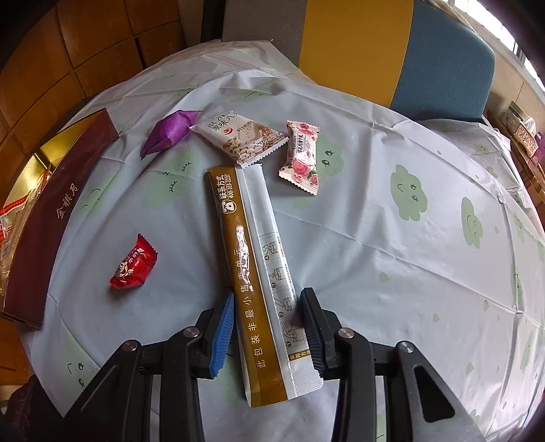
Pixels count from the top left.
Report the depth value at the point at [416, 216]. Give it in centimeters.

I'd say 15.2 cm.

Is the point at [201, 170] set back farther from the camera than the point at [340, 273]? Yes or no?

yes

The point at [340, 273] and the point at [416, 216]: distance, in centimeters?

That's roughly 9.6 cm.

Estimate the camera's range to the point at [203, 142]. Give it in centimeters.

Approximately 18.2 cm.

